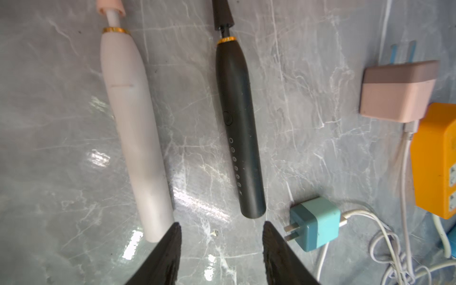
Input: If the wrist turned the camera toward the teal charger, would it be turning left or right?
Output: right
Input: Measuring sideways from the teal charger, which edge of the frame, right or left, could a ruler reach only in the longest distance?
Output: left
